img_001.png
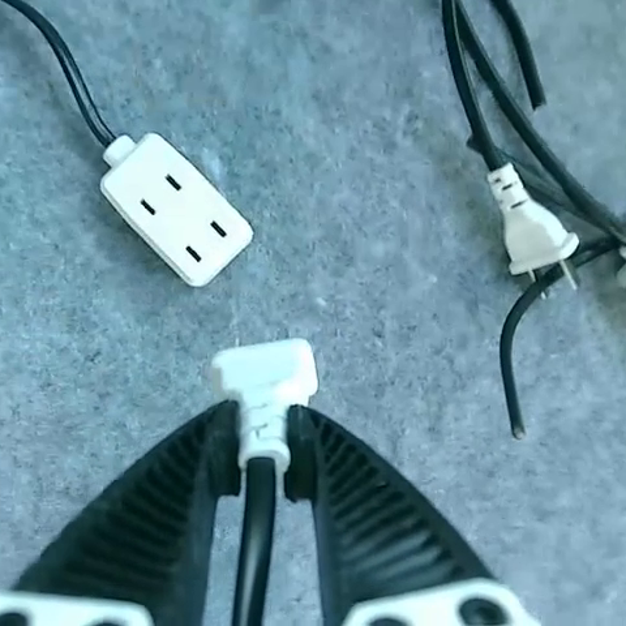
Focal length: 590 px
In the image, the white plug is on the left.
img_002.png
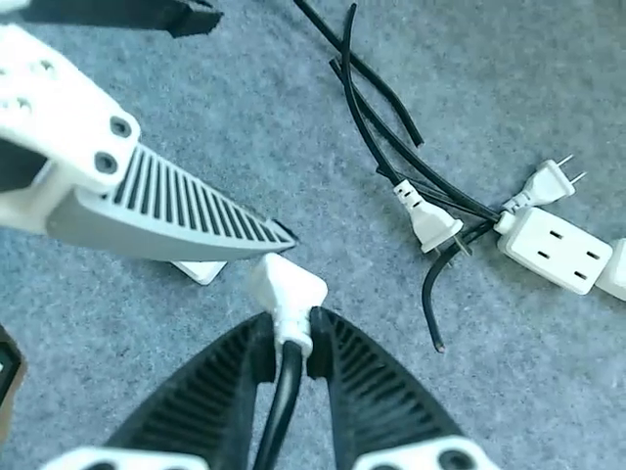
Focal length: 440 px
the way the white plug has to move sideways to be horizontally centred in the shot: left.
